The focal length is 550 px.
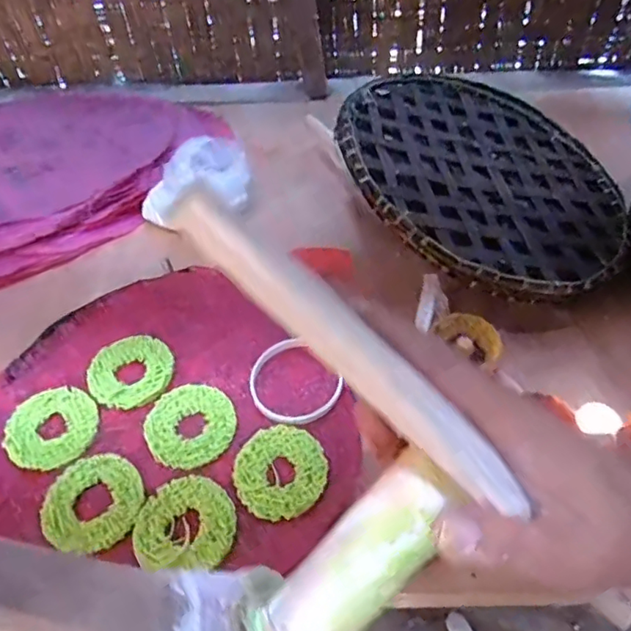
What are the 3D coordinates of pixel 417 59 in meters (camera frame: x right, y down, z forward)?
(0.190, -0.474, 1.025)

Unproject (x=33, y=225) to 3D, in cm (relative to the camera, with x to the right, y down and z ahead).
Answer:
(-34.6, -11.0, 67.9)

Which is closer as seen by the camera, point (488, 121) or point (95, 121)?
point (488, 121)

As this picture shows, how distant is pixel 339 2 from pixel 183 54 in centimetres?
29.5

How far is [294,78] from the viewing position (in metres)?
1.040

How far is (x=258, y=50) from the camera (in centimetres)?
101.9

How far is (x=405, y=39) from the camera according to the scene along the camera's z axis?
100.7cm

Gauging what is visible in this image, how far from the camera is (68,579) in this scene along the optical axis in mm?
171

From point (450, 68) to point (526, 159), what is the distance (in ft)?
1.495

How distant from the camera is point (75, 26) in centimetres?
96.8

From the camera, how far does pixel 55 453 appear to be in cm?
48.2

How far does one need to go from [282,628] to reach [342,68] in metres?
1.006

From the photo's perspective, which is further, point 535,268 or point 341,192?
point 341,192

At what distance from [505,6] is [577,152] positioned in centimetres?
41.8

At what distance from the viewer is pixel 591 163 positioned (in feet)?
2.242

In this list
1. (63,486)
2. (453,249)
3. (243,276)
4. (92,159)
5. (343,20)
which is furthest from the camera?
(343,20)

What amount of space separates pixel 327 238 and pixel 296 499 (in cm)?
31.5

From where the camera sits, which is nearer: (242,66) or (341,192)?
(341,192)

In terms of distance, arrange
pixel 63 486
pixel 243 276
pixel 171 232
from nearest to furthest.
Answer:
pixel 63 486, pixel 243 276, pixel 171 232

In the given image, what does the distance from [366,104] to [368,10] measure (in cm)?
46.3

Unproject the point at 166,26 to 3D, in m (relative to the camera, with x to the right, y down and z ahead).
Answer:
(-0.263, -0.511, 0.978)

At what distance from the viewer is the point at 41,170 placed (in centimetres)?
75.0

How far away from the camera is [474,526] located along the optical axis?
0.575 ft
